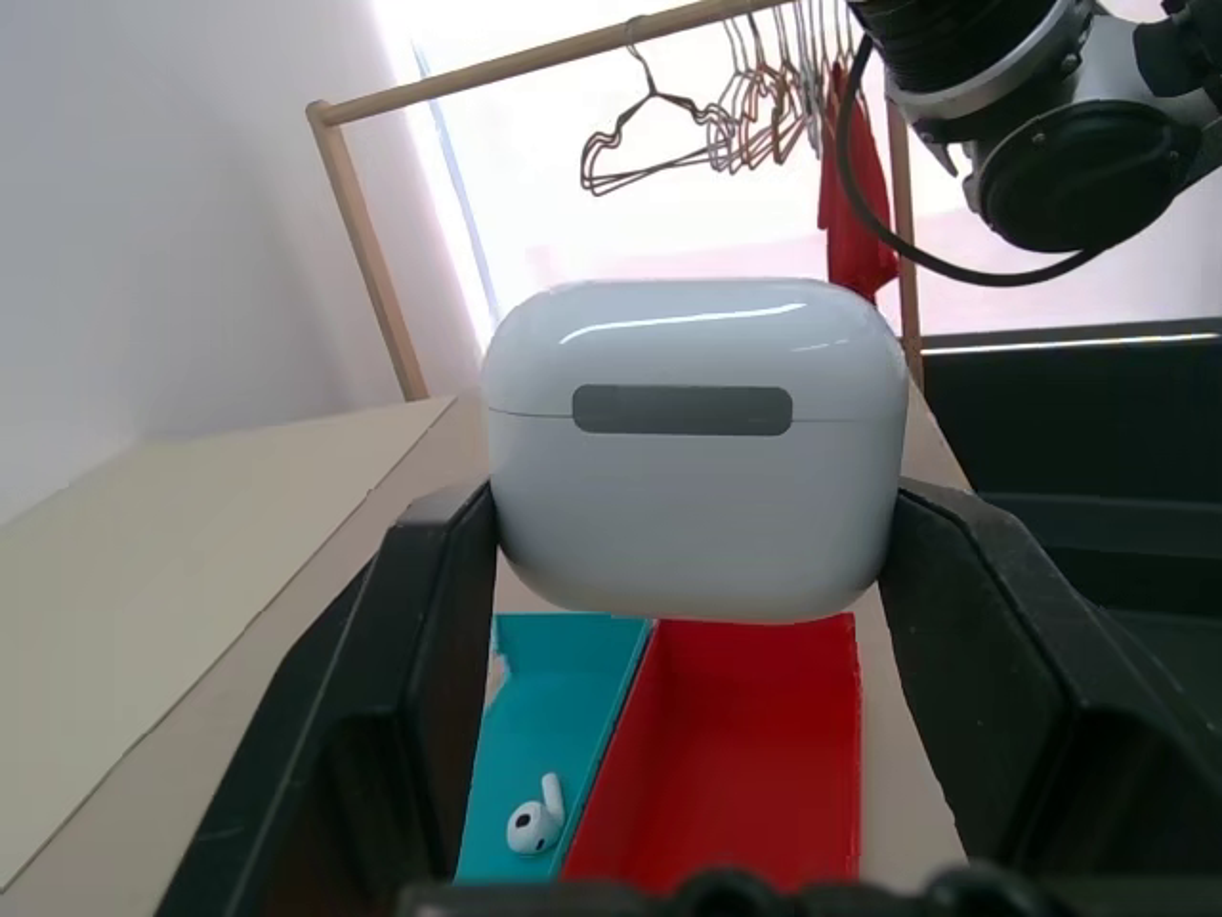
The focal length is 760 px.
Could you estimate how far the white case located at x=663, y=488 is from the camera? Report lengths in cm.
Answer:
About 8.9cm
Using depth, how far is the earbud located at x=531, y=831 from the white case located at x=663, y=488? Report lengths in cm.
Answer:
About 19.3cm
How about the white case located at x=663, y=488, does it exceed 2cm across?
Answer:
Yes
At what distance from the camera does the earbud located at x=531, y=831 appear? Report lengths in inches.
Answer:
About 9.5in
